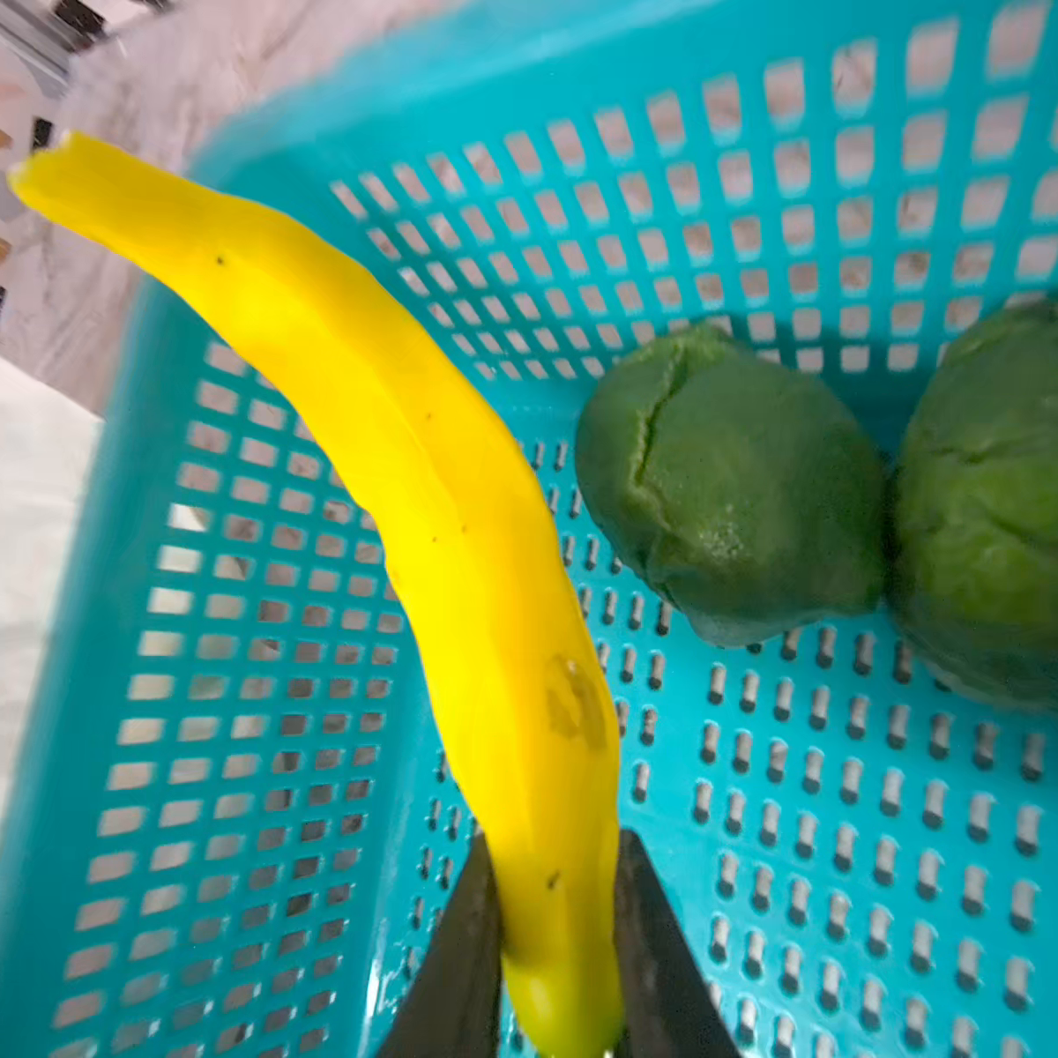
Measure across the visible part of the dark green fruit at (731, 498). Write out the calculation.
Actual size ≈ 5.4 cm
Edges: (647, 583), (833, 397)
Size in pixels = √((833 - 647)² + (583 - 397)²) = 263 px
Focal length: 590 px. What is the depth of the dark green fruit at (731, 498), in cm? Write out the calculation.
Distance from the camera = focal length × actual size / size in pixels = 590 × 5.4 / 263 = 12.1 cm
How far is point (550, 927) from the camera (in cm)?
7.8
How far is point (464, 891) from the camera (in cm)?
7.8
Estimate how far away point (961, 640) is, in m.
0.105
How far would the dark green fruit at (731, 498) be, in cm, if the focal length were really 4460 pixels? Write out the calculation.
Distance from the camera = focal length × actual size / size in pixels = 4460 × 5.4 / 263 = 91.6 cm
